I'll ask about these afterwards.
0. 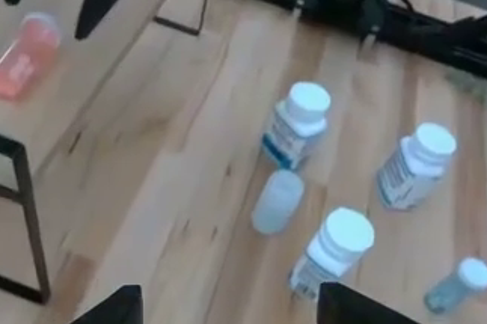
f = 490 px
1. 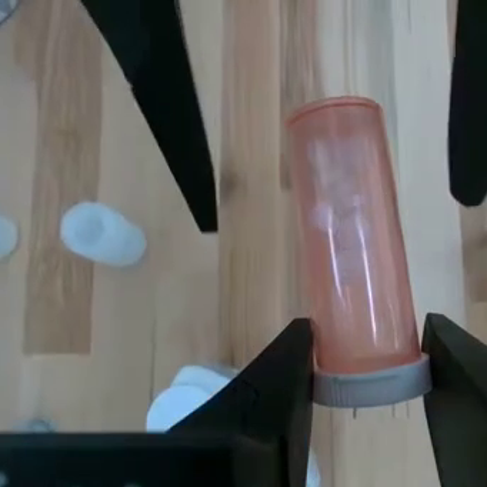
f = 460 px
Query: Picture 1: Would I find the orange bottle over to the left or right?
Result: right
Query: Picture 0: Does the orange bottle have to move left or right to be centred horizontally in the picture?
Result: right
